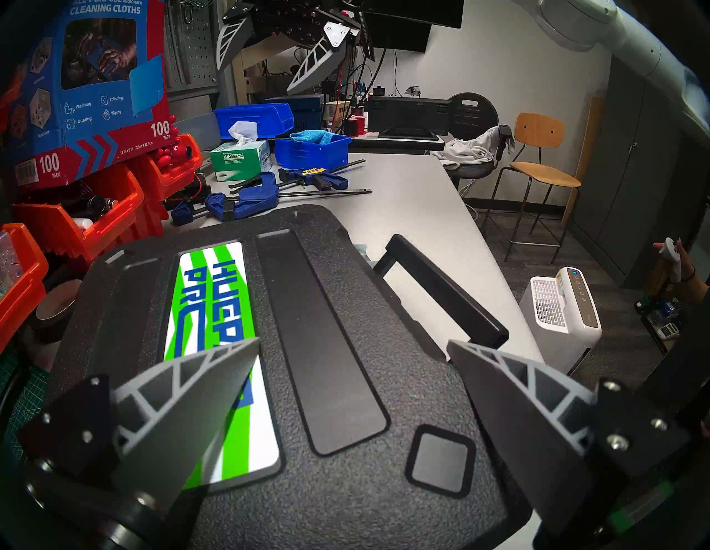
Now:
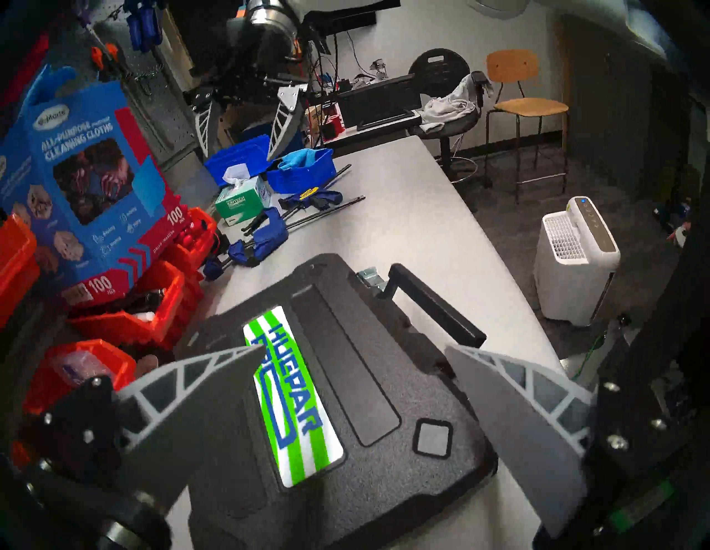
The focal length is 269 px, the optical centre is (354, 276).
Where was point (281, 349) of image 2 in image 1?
[222, 289]
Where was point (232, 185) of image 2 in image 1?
[235, 141]
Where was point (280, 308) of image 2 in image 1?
[238, 245]
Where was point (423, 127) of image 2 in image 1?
[439, 160]
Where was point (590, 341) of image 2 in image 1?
hidden
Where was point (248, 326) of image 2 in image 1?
[188, 255]
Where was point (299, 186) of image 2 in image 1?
[305, 163]
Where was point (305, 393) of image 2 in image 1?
hidden
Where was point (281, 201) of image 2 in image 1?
[281, 172]
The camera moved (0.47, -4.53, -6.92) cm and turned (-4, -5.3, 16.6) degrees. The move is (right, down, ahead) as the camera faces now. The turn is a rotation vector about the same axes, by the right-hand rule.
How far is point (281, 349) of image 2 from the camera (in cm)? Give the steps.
Match in image 1: (222, 289)
Lens distortion: small
Without the rotation = (222, 289) rotated by (4, 5.3, -16.6) degrees = (258, 302)
Shift in y = 302 − 349 = -47 px
Pixels from centre = 302 − 276 = 26 px
Depth = (focal length × move down − pixels from centre × move ahead) ÷ shift = (269 × (-4.53) − 26 × (-6.92)) ÷ (-47) = (-1218.57 − (-179.92)) ÷ (-47) = -1038.65 ÷ (-47) = 22.1 cm
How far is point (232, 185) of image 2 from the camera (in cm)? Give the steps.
Match in image 1: (235, 141)
Lens distortion: too large to triangulate
Depth by eye ≈ 75.1 cm
